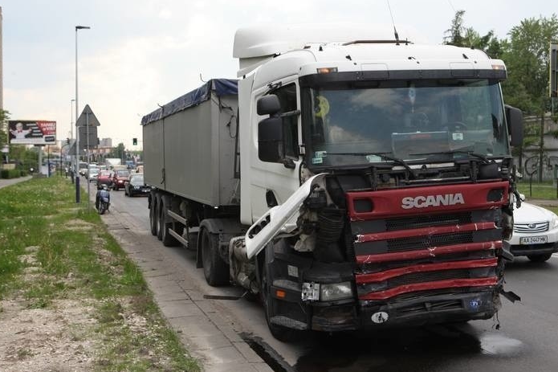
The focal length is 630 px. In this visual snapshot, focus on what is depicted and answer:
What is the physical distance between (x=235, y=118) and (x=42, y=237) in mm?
7230

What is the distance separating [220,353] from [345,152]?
7.73 ft

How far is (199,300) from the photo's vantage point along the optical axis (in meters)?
8.70

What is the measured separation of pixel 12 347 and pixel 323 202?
3.28 metres

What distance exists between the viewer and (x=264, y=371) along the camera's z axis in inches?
222

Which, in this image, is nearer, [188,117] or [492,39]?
[188,117]

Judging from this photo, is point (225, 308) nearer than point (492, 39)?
Yes

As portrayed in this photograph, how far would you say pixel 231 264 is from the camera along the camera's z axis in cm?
804

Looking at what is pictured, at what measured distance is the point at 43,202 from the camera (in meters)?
28.6

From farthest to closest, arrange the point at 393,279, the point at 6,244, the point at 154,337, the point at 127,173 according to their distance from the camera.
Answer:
the point at 127,173 → the point at 6,244 → the point at 154,337 → the point at 393,279

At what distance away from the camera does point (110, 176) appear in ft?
166

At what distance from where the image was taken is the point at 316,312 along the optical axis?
563 centimetres

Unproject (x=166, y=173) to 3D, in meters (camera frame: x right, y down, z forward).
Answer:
(-2.49, -0.29, 13.96)

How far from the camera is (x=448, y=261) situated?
552cm

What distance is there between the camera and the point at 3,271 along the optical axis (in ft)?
33.2

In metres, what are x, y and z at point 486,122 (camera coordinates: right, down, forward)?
(1.95, -0.60, 5.87)

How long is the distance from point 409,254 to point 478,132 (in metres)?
1.39

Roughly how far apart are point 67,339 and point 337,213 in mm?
3043

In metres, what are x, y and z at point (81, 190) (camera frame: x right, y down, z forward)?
(-13.26, 0.27, 42.42)

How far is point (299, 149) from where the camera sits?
18.8ft

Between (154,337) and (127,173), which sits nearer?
(154,337)

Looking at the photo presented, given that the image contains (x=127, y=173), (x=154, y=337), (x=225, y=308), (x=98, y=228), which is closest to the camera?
(x=154, y=337)

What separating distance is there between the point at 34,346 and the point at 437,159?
4.14 metres
